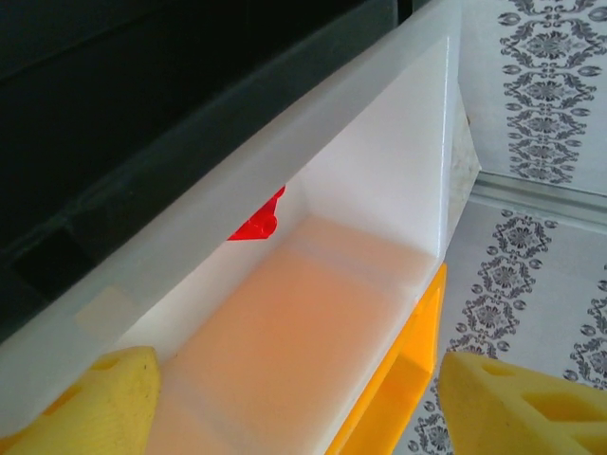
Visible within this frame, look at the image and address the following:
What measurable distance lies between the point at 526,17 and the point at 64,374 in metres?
0.335

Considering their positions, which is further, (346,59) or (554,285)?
(554,285)

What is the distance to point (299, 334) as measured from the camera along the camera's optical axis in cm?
16.3

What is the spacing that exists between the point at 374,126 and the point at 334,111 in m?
0.075

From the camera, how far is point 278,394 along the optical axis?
146 millimetres

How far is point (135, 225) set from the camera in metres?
0.051

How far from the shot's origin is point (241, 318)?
0.575 feet

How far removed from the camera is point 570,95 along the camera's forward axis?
0.320 metres

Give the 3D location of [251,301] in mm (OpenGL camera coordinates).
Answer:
(-22, -35, -181)

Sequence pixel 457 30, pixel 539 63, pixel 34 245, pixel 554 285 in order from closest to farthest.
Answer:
1. pixel 34 245
2. pixel 457 30
3. pixel 539 63
4. pixel 554 285

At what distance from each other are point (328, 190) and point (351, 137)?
1.59 inches

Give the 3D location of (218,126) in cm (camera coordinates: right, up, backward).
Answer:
(-1.2, 1.6, -5.7)

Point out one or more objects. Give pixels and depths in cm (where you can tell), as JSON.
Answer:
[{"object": "white bin", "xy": [379, 171], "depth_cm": 16.2}, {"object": "red lego", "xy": [256, 224]}]

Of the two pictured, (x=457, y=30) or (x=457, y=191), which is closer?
(x=457, y=30)

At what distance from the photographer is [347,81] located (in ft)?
0.254

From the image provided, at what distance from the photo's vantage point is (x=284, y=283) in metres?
0.185

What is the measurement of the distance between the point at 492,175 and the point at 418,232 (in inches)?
16.84

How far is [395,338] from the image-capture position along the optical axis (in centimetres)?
16.2
